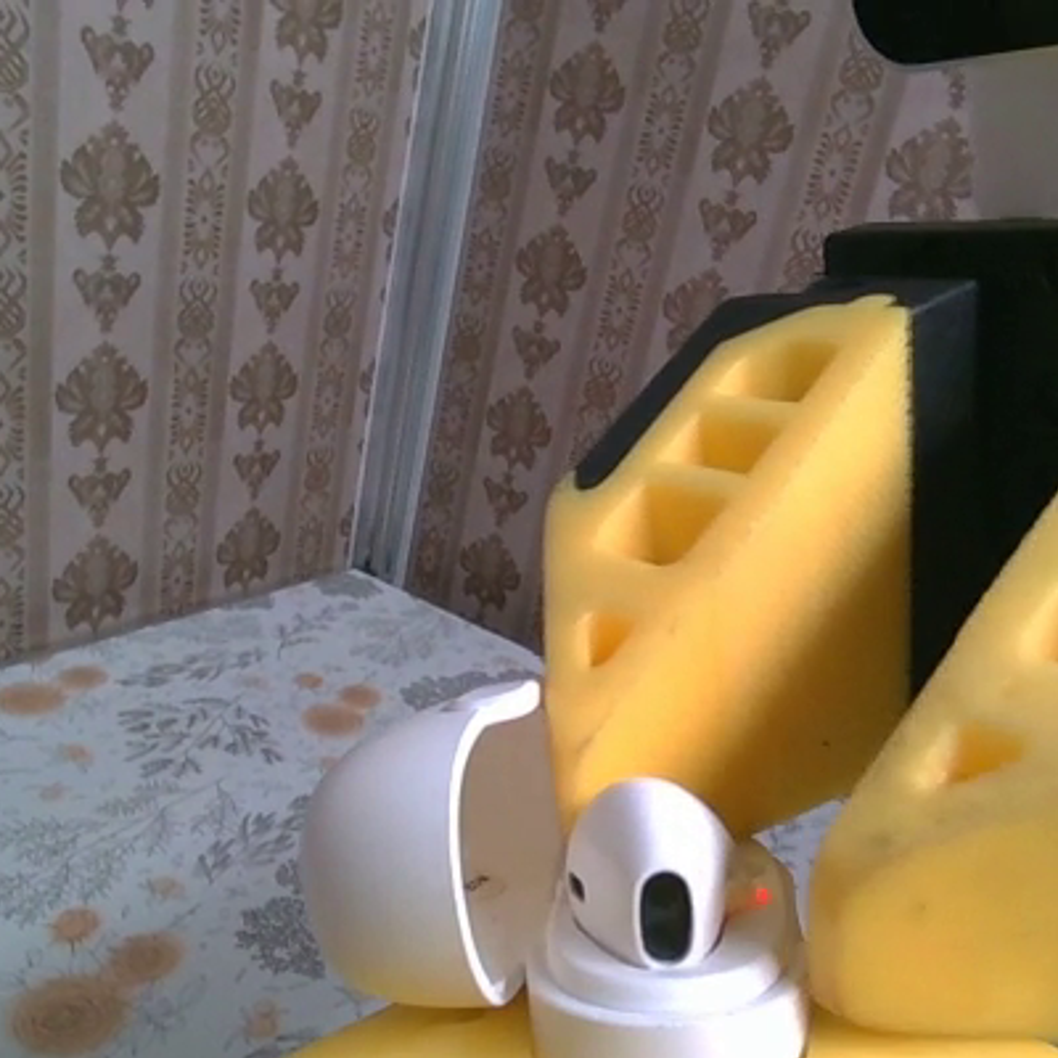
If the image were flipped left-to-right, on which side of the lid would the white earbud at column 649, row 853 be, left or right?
left

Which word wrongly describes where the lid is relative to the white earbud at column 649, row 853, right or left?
right

